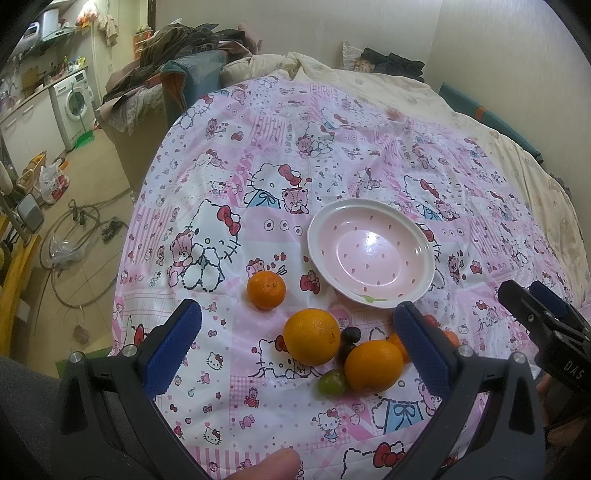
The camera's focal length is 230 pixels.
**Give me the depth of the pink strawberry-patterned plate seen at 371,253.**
~33.6 centimetres

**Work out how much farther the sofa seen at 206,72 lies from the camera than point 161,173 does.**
~8.6 centimetres

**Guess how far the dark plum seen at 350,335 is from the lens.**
~23.8 centimetres

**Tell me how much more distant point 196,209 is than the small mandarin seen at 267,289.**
~6.3 centimetres

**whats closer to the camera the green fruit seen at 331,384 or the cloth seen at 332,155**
the green fruit

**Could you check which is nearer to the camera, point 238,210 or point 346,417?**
point 346,417

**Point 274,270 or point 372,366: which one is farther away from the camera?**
point 274,270

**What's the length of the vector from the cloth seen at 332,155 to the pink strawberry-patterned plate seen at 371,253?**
~23.8 centimetres

